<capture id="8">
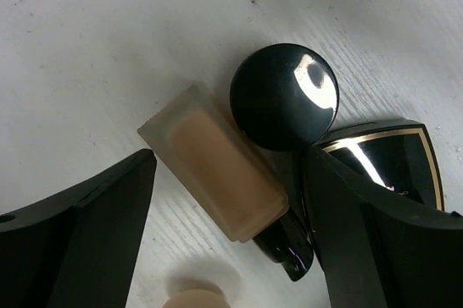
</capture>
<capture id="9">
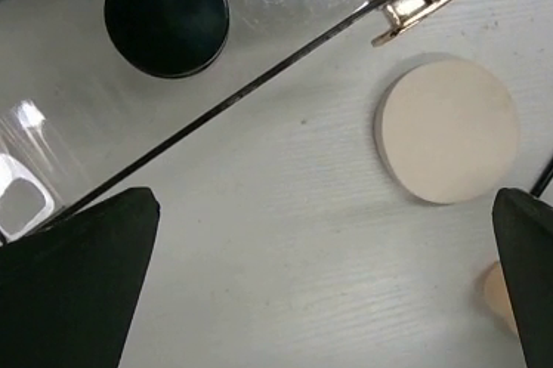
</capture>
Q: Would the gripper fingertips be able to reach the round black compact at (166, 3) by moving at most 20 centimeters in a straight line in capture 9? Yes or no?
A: yes
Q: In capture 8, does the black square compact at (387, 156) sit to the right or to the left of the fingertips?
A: right
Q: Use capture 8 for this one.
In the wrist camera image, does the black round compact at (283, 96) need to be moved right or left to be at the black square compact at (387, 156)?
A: right
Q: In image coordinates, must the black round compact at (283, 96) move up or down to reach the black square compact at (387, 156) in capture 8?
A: down
